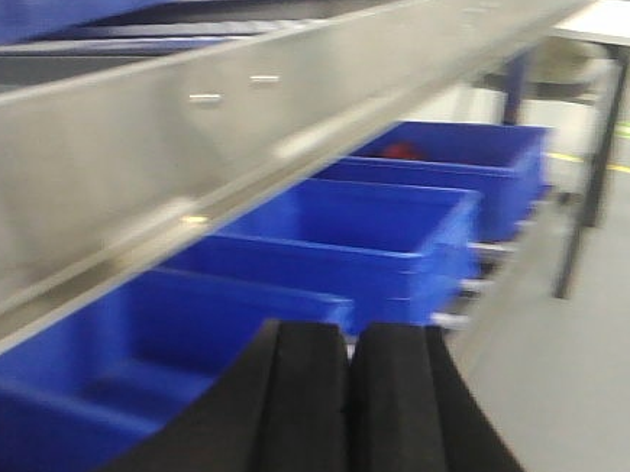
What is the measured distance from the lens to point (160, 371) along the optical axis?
113.9 cm

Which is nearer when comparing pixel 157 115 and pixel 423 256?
pixel 157 115

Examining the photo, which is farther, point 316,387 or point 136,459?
point 316,387

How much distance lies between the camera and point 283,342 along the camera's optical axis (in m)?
0.113

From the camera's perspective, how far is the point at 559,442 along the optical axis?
153.4 centimetres

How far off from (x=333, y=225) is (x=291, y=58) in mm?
910

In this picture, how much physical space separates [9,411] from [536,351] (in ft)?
4.092

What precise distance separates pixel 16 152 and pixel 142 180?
75 millimetres

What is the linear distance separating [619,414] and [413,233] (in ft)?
2.439

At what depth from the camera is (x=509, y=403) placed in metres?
1.638

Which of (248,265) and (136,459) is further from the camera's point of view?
(248,265)

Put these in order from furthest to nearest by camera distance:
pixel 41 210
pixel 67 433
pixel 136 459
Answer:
1. pixel 67 433
2. pixel 41 210
3. pixel 136 459

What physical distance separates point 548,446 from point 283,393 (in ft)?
5.183

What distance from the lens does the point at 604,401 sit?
164.0 centimetres

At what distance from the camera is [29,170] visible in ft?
0.939

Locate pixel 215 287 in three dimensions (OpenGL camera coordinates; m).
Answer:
(-0.143, -0.074, -1.031)

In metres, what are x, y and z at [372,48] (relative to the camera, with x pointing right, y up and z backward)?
(0.045, 0.145, -0.549)

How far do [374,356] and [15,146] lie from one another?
0.710ft

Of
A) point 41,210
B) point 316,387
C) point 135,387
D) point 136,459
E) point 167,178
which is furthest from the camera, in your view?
point 135,387

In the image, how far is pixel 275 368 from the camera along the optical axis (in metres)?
0.106

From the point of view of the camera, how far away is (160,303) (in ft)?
3.577

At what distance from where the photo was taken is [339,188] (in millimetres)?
1325

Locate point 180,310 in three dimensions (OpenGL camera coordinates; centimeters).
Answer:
(-20.1, -11.2, -108.0)
